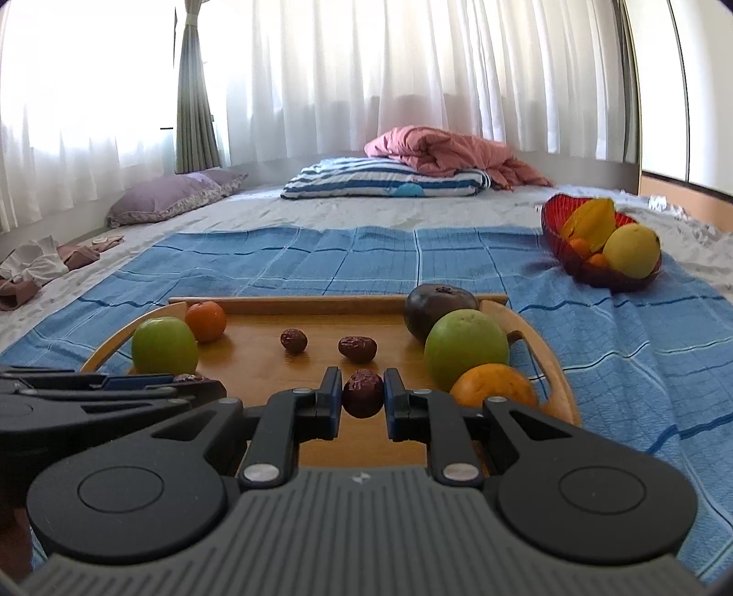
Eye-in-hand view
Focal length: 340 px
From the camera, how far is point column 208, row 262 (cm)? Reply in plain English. From the lens, point column 208, row 262 is about 52.5 centimetres away.
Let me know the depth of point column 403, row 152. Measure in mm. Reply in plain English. The distance from the camera to point column 403, row 152 is 1092 millimetres.
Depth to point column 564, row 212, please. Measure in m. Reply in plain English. Point column 564, row 212 sits 0.474 metres from the camera.
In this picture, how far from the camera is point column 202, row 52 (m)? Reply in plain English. From the lens, point column 202, row 52 is about 1.339 metres away.
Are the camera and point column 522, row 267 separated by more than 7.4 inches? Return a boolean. true
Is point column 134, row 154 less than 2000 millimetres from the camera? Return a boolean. true
